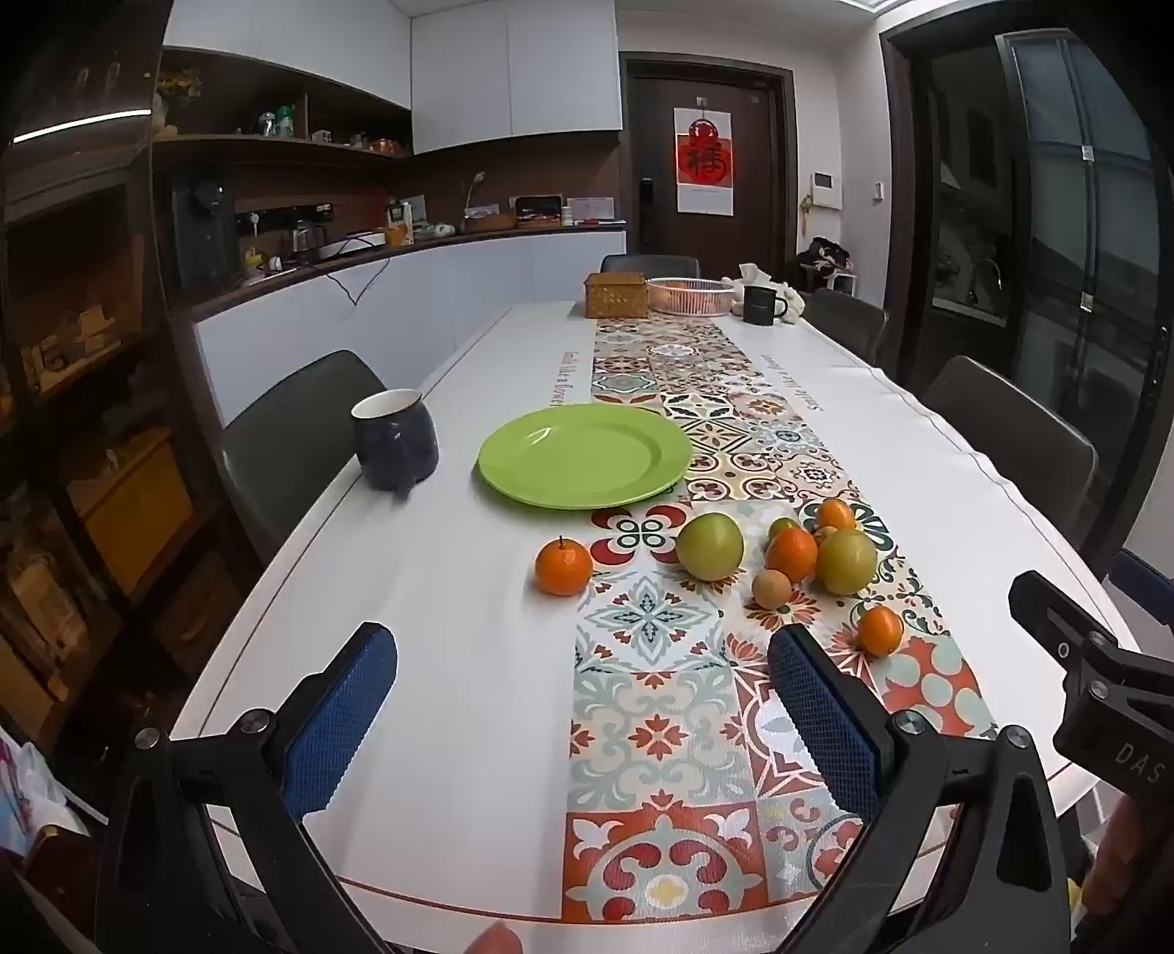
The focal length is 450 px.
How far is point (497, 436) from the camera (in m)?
0.497
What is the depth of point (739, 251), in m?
2.254
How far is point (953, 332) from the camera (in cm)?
158.1
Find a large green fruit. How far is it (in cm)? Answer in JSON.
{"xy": [711, 544], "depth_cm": 30.1}
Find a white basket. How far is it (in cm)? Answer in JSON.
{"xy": [670, 296], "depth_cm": 109.7}
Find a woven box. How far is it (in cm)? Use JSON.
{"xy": [613, 293], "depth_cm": 104.4}
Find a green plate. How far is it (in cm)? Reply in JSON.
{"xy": [572, 455], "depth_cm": 48.1}
